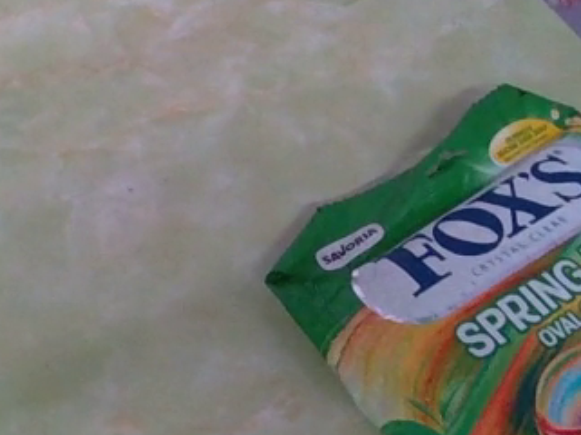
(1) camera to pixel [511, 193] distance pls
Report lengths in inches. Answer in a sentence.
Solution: Pixel [511, 193] is at a depth of 9.4 in.
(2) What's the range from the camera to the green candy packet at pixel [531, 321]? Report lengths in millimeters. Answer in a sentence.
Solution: The range from the camera to the green candy packet at pixel [531, 321] is 209 mm.
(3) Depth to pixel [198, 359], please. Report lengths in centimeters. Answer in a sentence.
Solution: Pixel [198, 359] is at a depth of 22.0 cm.
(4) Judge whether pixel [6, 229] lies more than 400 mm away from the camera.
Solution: No
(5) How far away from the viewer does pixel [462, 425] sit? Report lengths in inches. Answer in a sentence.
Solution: In camera coordinates, pixel [462, 425] has a depth of 7.7 in.
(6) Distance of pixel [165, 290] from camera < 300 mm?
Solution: Yes
